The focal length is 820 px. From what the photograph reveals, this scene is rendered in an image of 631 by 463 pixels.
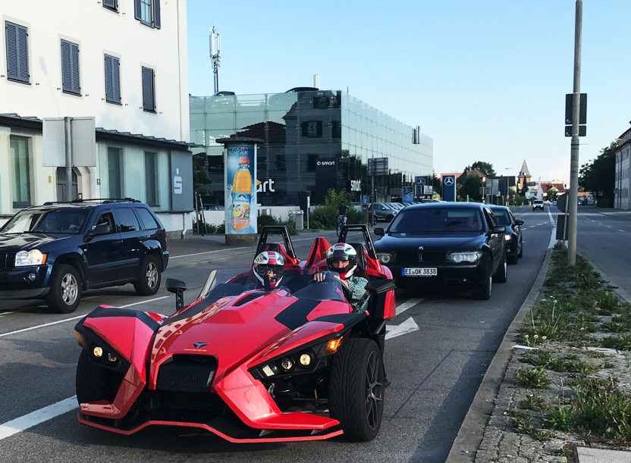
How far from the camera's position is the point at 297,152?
6844 centimetres

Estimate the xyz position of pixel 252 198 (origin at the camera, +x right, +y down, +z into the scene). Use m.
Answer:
(-2.60, -1.38, 34.07)

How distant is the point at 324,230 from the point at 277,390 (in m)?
43.9

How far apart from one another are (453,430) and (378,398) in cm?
62

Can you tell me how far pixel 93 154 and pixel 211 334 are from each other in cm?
1422

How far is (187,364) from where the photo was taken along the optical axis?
487 cm

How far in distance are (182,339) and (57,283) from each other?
7.75 meters

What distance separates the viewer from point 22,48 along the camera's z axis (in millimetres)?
25419

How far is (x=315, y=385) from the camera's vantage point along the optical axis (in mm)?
5373

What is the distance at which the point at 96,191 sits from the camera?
2910 cm

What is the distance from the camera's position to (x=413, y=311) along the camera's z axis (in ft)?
40.4

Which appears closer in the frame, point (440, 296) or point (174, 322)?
point (174, 322)

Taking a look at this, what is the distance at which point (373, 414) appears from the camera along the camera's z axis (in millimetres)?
5469

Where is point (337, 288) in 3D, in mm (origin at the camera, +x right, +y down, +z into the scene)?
(171, 456, 6603)

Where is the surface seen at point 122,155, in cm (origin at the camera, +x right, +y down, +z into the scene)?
(-739, -291, 3123)

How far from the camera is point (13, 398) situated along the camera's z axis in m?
6.55

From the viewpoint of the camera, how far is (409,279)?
525 inches

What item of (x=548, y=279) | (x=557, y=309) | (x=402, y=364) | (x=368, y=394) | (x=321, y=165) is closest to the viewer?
(x=368, y=394)

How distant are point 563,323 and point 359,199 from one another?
215ft

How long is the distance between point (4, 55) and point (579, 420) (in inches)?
899

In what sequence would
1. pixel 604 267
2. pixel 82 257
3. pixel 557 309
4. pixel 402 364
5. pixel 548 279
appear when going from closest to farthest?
1. pixel 402 364
2. pixel 557 309
3. pixel 82 257
4. pixel 548 279
5. pixel 604 267

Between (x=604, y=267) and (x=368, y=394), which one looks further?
(x=604, y=267)

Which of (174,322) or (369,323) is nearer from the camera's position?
(174,322)
